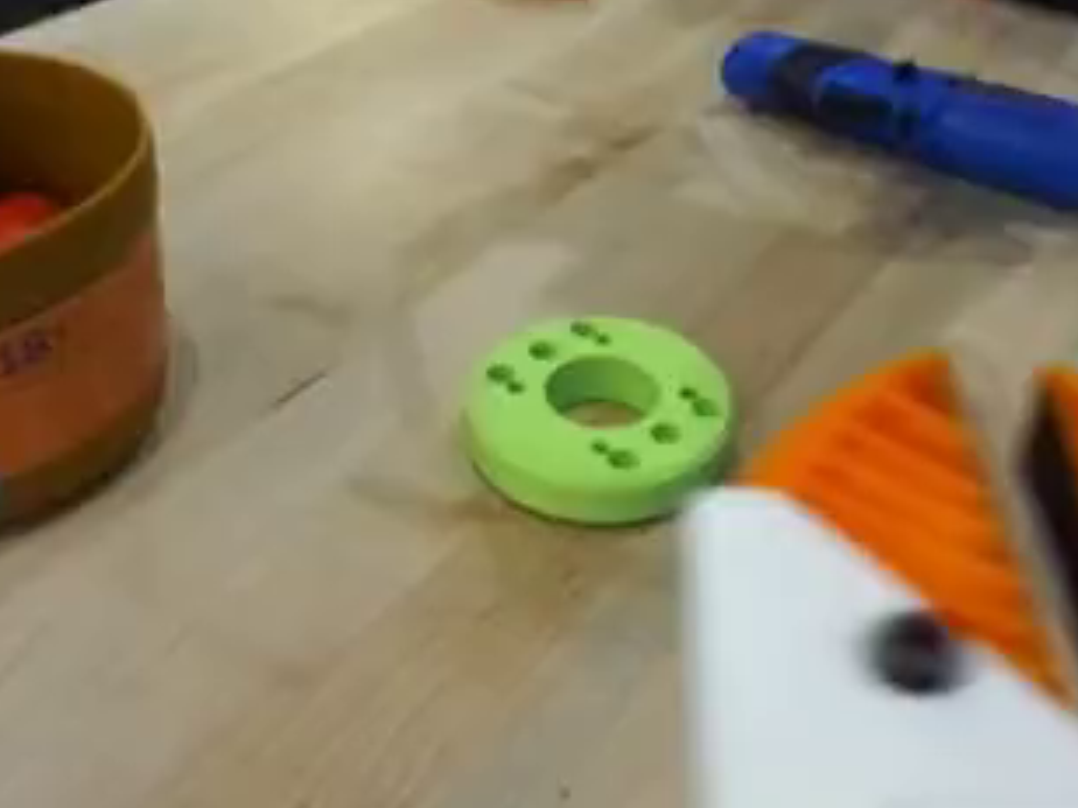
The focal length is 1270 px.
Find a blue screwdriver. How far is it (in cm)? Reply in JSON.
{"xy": [1034, 145], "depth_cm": 56.4}
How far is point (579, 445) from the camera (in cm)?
39.8
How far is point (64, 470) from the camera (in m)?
0.378
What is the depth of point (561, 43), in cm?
69.3
